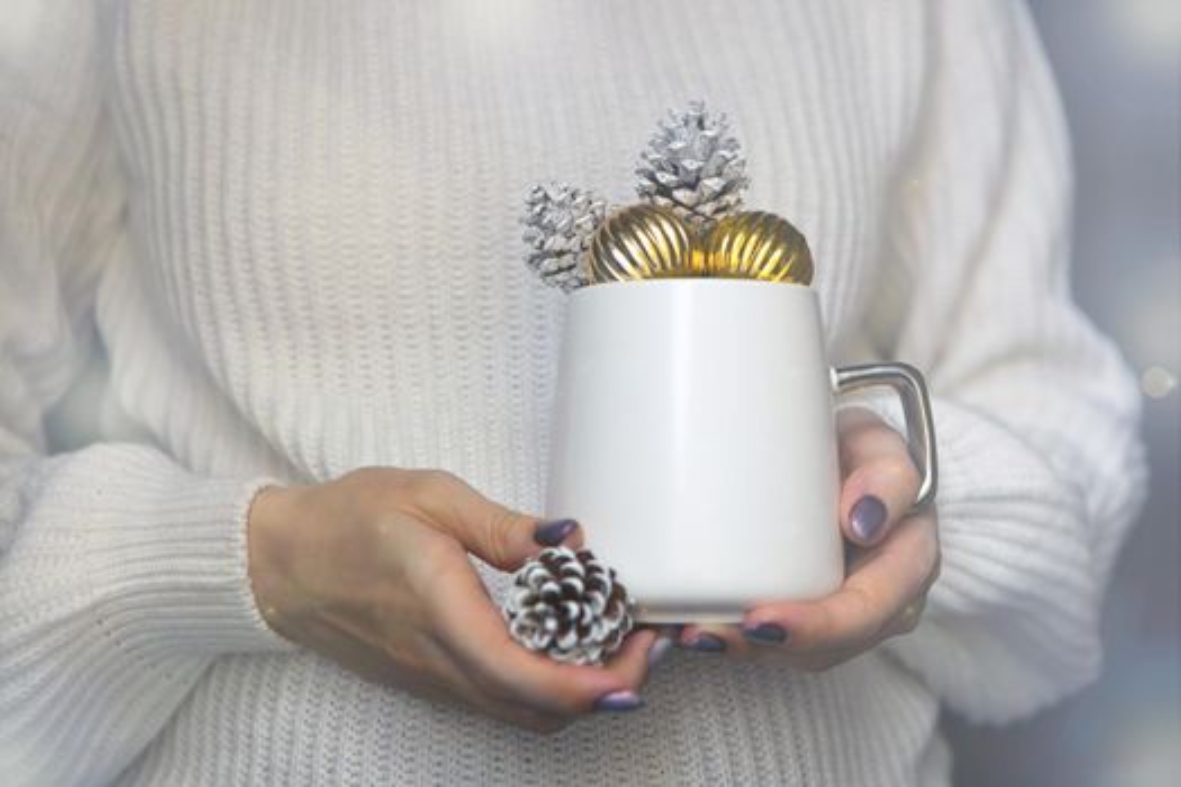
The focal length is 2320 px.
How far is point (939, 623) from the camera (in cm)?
104.5
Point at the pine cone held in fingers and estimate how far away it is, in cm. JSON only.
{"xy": [568, 605], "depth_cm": 72.7}
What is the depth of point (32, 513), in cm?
91.3
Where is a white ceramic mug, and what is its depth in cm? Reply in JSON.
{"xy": [707, 441], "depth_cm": 75.6}
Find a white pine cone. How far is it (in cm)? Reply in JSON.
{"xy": [693, 167], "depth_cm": 79.7}
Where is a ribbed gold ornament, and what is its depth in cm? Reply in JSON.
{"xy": [642, 246], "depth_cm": 77.4}
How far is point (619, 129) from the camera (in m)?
0.933
